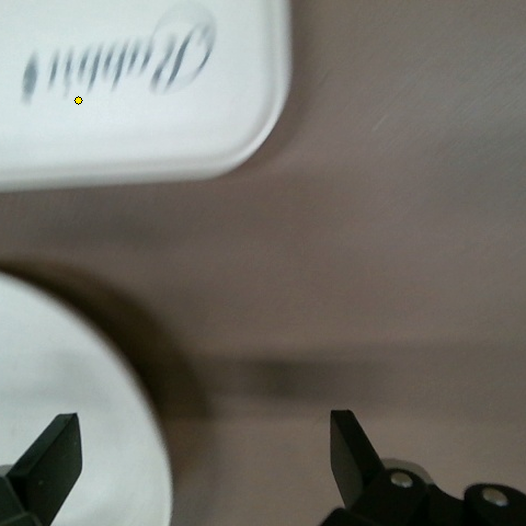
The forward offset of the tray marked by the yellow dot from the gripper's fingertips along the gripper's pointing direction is 2.9 cm.
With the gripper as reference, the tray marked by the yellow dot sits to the left.
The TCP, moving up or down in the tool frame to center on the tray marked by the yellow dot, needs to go 12.7 cm up.
